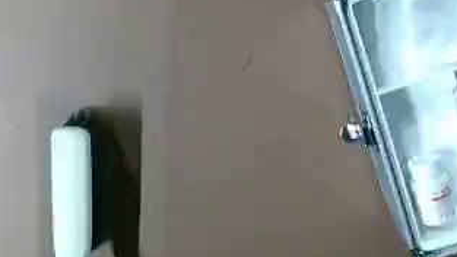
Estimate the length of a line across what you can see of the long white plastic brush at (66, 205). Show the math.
Actual size ≈ 3.8 cm
Edge pixels: (51, 206), (91, 205)
Apparent size = √((91 - 51)² + (206 - 205)²) = 40 px
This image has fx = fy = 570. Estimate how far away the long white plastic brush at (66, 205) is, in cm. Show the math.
Depth = focal length × actual size / apparent size = 570 × 3.8 / 40 = 54.1 cm
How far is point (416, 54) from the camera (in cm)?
48.3
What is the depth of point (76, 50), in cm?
58.4
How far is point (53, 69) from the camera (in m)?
0.59
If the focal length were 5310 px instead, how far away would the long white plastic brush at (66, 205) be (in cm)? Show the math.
Depth = focal length × actual size / apparent size = 5310 × 3.8 / 40 = 504.4 cm
